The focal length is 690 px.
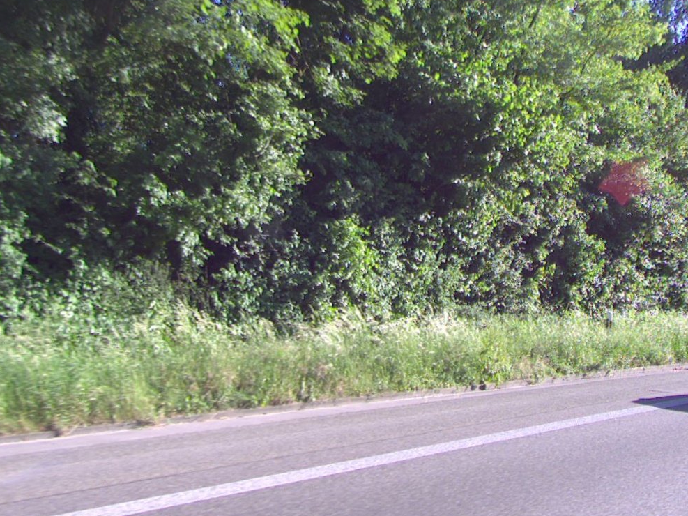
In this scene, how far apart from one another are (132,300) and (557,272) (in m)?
13.8

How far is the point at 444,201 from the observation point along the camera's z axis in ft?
57.7

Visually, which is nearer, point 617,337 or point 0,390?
point 0,390

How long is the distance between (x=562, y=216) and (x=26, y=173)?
49.9ft

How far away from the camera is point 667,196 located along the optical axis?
78.9 ft

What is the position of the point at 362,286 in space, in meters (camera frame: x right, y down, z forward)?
(0.38, 0.58, 14.53)

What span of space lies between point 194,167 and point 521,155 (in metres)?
8.93

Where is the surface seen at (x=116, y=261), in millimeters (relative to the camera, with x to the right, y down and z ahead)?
(-3950, 71, 11915)

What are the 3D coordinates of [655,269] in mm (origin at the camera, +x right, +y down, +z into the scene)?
(10992, 417, 24832)

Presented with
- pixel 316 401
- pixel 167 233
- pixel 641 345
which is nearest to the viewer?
pixel 316 401

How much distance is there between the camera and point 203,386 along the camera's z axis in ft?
29.9

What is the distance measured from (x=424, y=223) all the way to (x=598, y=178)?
9.42 meters

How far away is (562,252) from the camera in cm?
2149

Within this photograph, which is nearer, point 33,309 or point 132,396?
point 132,396

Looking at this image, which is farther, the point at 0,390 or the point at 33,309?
the point at 33,309

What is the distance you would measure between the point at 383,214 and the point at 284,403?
294 inches

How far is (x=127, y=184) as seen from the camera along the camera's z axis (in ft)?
39.1

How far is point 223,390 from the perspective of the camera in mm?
9150

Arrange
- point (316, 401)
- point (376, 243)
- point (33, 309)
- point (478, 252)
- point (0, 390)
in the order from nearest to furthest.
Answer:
point (0, 390), point (316, 401), point (33, 309), point (376, 243), point (478, 252)

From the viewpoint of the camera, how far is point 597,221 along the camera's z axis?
23235mm

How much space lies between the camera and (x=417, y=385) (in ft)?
37.8

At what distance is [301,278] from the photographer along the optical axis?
13.7 meters

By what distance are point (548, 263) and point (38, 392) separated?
17.0 m
